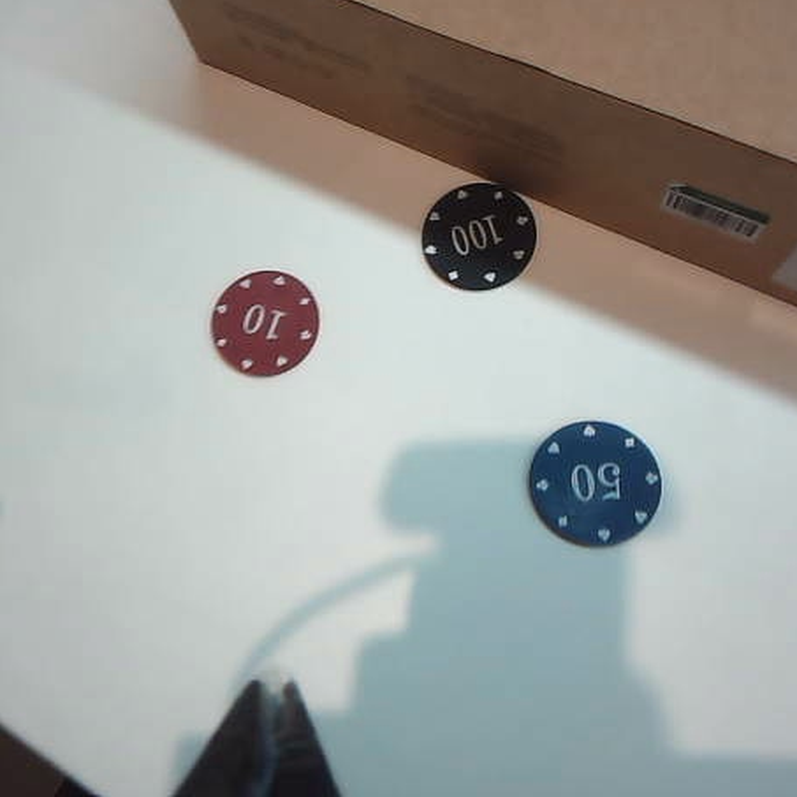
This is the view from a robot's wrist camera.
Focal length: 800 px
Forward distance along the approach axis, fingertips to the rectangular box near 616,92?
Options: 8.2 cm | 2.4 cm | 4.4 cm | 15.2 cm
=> 15.2 cm
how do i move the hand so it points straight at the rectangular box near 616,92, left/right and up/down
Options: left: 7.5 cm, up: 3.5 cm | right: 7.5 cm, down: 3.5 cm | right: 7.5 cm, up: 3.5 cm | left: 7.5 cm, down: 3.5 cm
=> right: 7.5 cm, up: 3.5 cm
